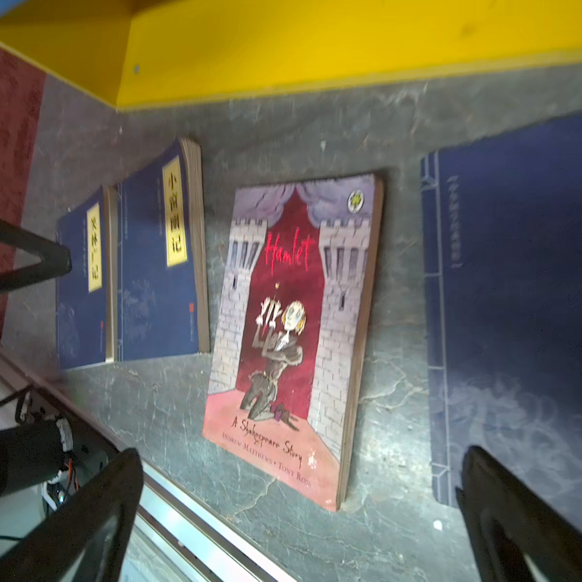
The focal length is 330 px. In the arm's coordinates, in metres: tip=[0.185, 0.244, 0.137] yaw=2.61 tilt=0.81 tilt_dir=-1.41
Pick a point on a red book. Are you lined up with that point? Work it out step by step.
Red book: at (291, 323)
Spot straight below the gripper: (410, 394)
Offset right in the image ≈ -0.081 m
Offset up in the image ≈ 0.042 m
Image right, in the arm's axes = (cos(yaw), sin(yaw)) = (cos(2.61), sin(2.61)) = (-0.862, 0.507)
Image up, in the arm's axes = (-sin(yaw), cos(yaw)) = (-0.507, -0.862)
Move = offset right · image right + offset up · image up = -0.081 · (-0.862, 0.507) + 0.042 · (-0.507, -0.862) = (0.049, -0.077) m
Goal = tip + move = (0.185, 0.244) + (0.049, -0.077) = (0.234, 0.167) m
Length of the move = √(0.049² + (-0.077)²) = 0.091 m
Lined up (within 0.02 m)? 0.091 ≥ 0.02, so no
